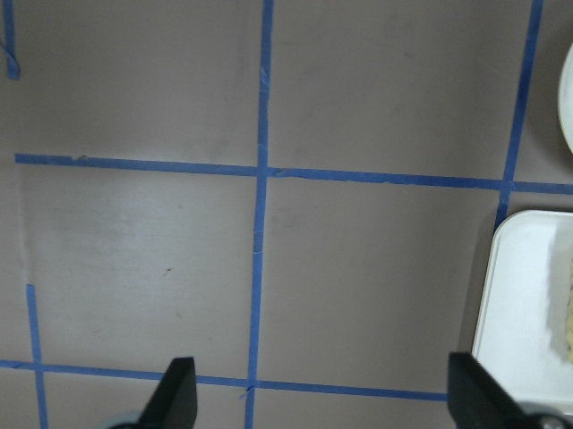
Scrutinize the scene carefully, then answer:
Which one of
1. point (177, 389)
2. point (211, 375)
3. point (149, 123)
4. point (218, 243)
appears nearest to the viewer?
point (177, 389)

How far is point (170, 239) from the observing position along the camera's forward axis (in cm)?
43.1

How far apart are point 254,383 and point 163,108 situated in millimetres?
311

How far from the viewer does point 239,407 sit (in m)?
0.475

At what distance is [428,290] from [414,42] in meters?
0.244

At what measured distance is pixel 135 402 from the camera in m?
0.480

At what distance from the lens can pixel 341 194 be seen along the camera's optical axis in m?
0.413

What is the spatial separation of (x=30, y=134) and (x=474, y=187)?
0.440 metres

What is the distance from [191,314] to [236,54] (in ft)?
0.886

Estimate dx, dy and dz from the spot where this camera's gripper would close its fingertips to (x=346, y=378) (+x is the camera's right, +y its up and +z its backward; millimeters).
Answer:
(52, -124, -300)

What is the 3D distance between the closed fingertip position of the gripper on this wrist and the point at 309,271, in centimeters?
27.3

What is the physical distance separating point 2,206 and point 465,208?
47.2 cm

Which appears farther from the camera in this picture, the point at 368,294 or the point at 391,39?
the point at 368,294

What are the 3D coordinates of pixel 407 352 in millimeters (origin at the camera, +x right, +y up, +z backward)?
(129, -149, -450)

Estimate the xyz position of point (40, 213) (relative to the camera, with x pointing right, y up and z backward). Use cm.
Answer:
(-25.6, 0.1, -43.0)

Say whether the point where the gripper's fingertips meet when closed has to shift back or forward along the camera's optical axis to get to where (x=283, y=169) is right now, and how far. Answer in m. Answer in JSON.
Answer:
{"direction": "forward", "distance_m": 0.249}

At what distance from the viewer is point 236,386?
46.9 cm

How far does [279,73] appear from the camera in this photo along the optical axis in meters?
0.388

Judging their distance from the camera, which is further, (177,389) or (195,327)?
(195,327)

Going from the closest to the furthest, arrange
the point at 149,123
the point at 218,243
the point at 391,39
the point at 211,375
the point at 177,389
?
the point at 177,389
the point at 391,39
the point at 149,123
the point at 218,243
the point at 211,375

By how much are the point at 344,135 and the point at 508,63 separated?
160mm

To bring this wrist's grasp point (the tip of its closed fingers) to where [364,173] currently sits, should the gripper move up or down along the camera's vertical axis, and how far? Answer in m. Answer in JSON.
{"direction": "up", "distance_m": 0.097}

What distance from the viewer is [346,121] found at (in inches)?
15.59

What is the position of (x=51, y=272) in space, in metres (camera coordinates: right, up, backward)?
(-0.254, -0.062, -0.445)

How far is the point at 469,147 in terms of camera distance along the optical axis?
0.397 metres

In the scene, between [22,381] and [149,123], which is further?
[22,381]

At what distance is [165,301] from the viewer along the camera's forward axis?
1.470ft
